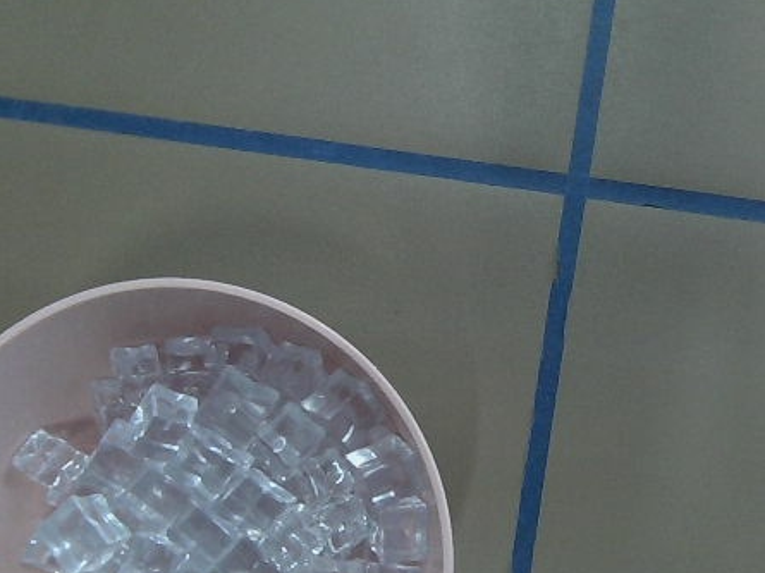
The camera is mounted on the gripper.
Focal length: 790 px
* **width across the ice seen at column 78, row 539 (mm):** 28
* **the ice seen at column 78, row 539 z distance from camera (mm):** 319
